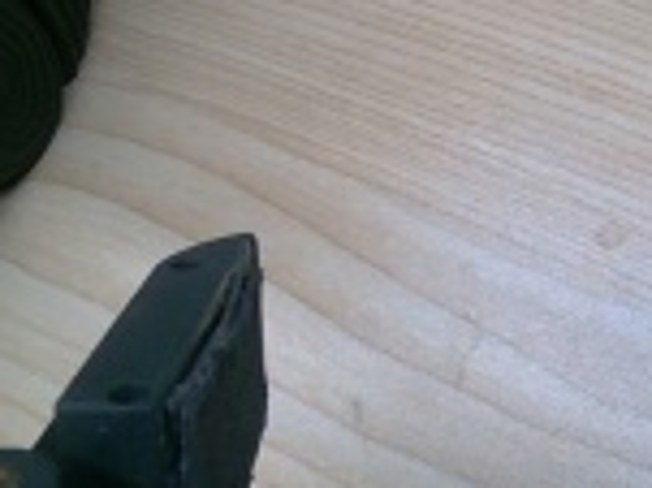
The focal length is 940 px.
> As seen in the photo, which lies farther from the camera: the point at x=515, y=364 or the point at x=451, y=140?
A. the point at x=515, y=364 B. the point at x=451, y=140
B
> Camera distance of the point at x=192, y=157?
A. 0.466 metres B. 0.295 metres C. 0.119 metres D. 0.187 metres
D
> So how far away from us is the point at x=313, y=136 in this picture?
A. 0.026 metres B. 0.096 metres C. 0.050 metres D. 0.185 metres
D
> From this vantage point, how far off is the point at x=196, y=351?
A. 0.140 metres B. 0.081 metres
B
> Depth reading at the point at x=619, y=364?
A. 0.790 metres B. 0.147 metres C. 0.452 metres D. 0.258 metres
B
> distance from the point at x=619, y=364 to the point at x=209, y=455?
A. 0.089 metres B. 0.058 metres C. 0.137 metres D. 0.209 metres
A
